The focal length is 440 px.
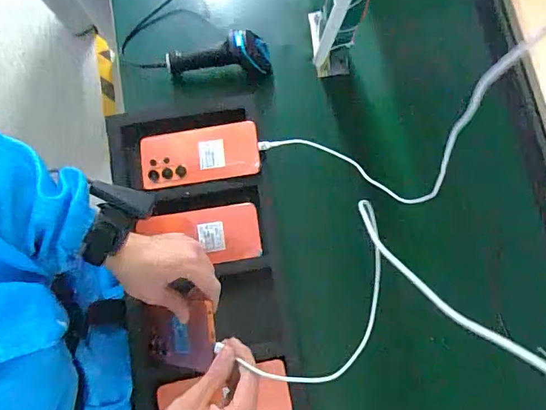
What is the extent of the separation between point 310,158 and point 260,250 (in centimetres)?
15.1

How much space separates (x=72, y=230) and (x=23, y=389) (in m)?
0.154

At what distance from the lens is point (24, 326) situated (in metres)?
0.368

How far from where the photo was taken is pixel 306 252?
639mm

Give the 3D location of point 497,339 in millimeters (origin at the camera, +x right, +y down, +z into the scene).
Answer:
(118, 70, 232)

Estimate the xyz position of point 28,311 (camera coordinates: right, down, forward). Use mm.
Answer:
(-201, 87, 380)

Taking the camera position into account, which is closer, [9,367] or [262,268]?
[9,367]

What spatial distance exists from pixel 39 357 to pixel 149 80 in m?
0.490

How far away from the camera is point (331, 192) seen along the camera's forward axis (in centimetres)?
63.9

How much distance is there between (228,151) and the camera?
648mm

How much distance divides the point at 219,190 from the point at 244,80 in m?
0.205

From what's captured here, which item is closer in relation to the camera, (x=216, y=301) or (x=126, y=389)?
(x=216, y=301)

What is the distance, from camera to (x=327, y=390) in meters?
0.637

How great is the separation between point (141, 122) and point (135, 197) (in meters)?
0.189

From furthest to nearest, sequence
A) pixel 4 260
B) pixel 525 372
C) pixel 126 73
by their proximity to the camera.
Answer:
pixel 126 73 > pixel 525 372 > pixel 4 260

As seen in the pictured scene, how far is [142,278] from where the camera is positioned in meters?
0.495

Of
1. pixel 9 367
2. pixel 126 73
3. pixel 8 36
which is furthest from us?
pixel 8 36

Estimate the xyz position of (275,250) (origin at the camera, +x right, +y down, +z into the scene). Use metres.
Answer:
(0.004, 0.064, 0.644)

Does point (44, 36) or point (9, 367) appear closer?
point (9, 367)

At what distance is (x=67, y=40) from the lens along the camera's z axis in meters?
1.579

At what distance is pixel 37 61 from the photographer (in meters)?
1.619

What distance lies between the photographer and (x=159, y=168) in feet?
2.134

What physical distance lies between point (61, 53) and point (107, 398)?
1429 millimetres
